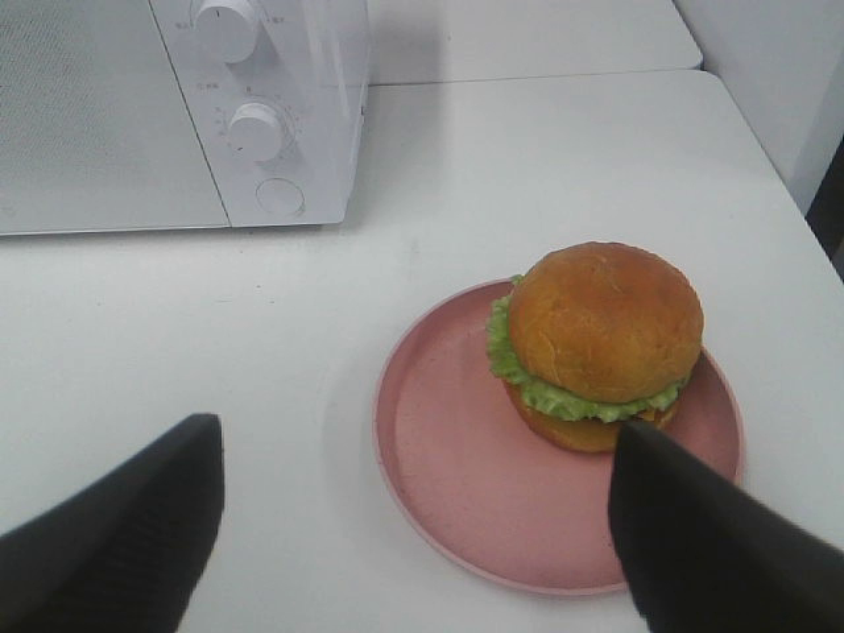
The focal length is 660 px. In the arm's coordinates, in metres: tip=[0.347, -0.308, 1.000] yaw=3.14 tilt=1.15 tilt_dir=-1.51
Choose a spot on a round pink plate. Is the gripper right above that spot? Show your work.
Round pink plate: pixel (449, 489)
Going straight down, the gripper lands: below the image
Error right in the image ≈ -0.010 m
Error up in the image ≈ 0.123 m
Image right, in the arm's axes = (cos(yaw), sin(yaw)) = (cos(3.14), sin(3.14)) = (-1.000, 0.002)
Image up, in the arm's axes = (-sin(yaw), cos(yaw)) = (-0.002, -1.000)
Move = error right · image right + error up · image up = -0.010 · (-1.000, 0.002) + 0.123 · (-0.002, -1.000) = (0.010, -0.123) m
Target = tip + move = (0.347, -0.308) + (0.010, -0.123) = (0.357, -0.431) m
Distance to move = √(0.010² + (-0.123)²) = 0.123 m
Lined up (within 0.02 m)? 0.123 ≥ 0.02, so no
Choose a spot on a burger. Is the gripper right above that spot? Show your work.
Burger: pixel (603, 340)
Going straight down, the gripper lands: below the image
Error right in the image ≈ 0.077 m
Error up in the image ≈ 0.154 m
Image right, in the arm's axes = (cos(yaw), sin(yaw)) = (cos(3.14), sin(3.14)) = (-1.000, 0.002)
Image up, in the arm's axes = (-sin(yaw), cos(yaw)) = (-0.002, -1.000)
Move = error right · image right + error up · image up = 0.077 · (-1.000, 0.002) + 0.154 · (-0.002, -1.000) = (-0.077, -0.154) m
Target = tip + move = (0.347, -0.308) + (-0.077, -0.154) = (0.270, -0.462) m
Distance to move = √((-0.077)² + (-0.154)²) = 0.172 m
Lined up (within 0.02 m)? 0.172 ≥ 0.02, so no
